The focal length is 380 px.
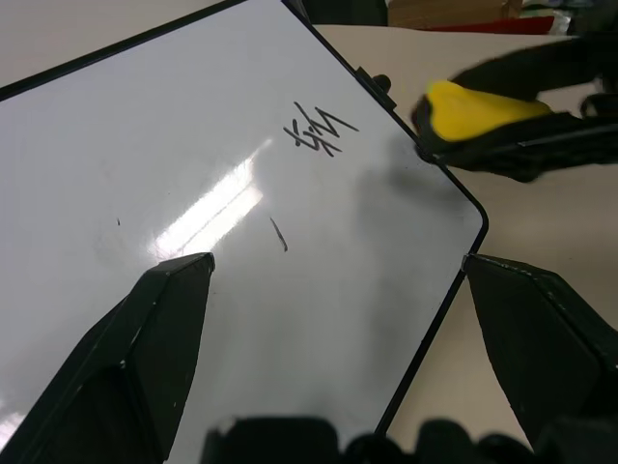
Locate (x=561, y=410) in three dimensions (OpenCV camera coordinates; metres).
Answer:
(0.045, 0.032, 0.067)

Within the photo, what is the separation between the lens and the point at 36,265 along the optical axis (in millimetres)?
123

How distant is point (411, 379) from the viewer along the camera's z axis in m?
0.168

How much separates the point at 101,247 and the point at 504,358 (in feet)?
0.423

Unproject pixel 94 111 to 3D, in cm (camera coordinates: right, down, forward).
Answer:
(-8.5, -4.9, 14.9)

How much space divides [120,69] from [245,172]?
0.224 feet

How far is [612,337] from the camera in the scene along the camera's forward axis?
0.063m

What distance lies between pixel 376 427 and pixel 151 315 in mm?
121

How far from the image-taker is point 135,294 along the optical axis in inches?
2.84

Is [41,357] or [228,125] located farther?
[228,125]

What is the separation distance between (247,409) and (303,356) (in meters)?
0.030

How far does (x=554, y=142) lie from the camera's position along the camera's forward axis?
0.142 meters

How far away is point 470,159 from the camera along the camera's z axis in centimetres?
15.8

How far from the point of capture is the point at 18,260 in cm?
12.2

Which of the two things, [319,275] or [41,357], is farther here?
[319,275]

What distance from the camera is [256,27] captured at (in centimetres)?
20.6

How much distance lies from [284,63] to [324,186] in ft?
0.246

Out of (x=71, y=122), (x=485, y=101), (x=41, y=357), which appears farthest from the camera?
(x=485, y=101)

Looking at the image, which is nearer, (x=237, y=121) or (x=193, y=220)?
(x=193, y=220)

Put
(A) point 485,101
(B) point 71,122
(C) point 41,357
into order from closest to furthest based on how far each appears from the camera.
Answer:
(C) point 41,357 < (B) point 71,122 < (A) point 485,101

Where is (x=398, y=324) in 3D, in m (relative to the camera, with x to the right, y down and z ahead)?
(0.042, 0.042, 0.176)

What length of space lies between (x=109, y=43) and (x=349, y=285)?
0.152 m

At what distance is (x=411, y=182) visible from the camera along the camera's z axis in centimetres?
21.7
